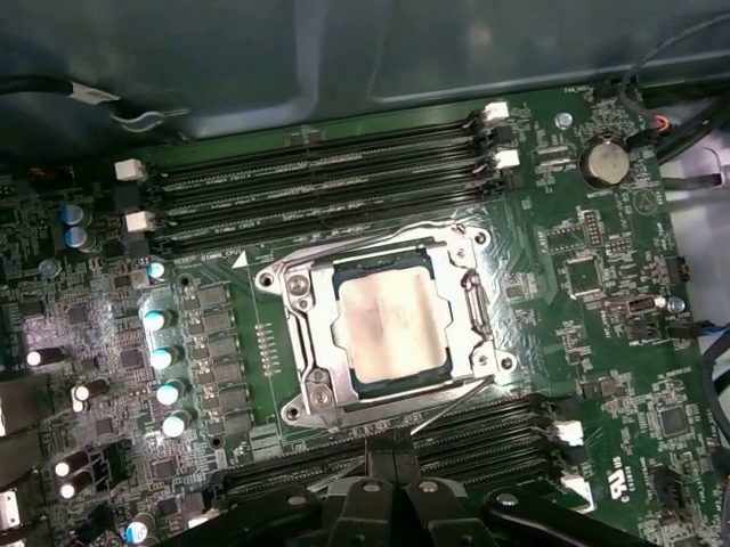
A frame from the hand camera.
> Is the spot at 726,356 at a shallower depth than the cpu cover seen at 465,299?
No.
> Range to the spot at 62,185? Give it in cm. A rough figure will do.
~18 centimeters.
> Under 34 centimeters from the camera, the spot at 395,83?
Yes.
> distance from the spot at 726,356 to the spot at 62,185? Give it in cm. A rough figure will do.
~32 centimeters.
